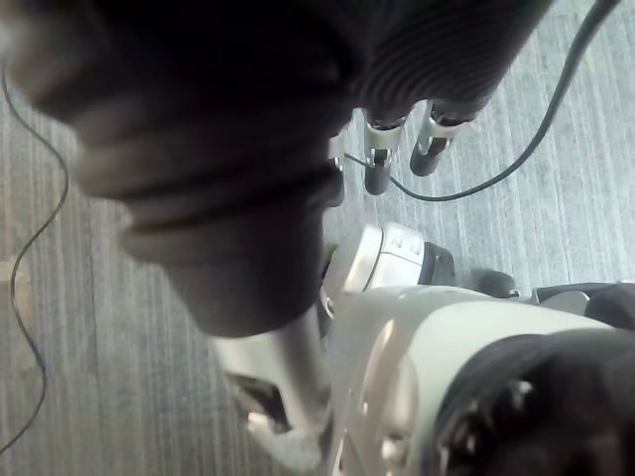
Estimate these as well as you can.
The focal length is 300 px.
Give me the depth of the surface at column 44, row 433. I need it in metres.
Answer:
0.56 metres
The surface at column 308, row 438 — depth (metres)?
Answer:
0.10 metres
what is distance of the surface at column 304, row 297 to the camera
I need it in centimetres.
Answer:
7 centimetres
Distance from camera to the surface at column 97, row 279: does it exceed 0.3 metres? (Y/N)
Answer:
Y
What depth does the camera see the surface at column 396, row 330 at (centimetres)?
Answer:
16 centimetres
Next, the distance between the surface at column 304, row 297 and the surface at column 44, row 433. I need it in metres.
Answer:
0.78 metres
